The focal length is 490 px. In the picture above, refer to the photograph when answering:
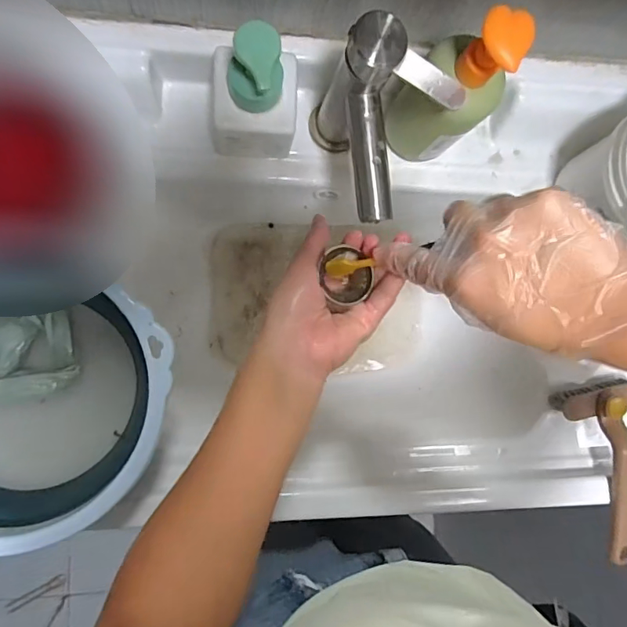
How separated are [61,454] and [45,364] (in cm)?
8.4

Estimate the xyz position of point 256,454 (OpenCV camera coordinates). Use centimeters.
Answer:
(-3.5, 8.8, 30.4)

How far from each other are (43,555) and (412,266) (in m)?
1.310

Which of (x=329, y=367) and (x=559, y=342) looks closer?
(x=559, y=342)

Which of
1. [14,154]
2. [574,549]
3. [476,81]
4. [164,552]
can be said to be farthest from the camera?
[574,549]

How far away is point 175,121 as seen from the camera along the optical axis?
0.509 meters

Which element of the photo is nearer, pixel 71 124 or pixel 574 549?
pixel 71 124

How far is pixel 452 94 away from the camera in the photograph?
1.213ft

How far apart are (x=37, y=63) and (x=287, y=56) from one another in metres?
0.219

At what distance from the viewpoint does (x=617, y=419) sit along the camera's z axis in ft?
1.653

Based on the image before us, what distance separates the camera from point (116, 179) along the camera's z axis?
0.494 m

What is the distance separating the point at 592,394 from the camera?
0.508 m

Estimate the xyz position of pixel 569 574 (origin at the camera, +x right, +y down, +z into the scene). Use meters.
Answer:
(0.328, 0.335, 0.628)

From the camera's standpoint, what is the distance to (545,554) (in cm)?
65.1

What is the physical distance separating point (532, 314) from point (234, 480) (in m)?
0.196

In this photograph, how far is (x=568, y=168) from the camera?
0.532 meters

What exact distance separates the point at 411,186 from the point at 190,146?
9.67 inches

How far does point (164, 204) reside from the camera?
1.792 feet

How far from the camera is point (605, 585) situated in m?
0.595

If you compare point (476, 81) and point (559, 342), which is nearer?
point (559, 342)

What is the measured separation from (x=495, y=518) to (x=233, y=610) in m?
0.512

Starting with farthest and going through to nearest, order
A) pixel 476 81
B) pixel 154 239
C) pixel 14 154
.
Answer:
pixel 154 239 → pixel 14 154 → pixel 476 81

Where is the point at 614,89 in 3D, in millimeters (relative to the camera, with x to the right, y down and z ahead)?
(311, -231, 506)
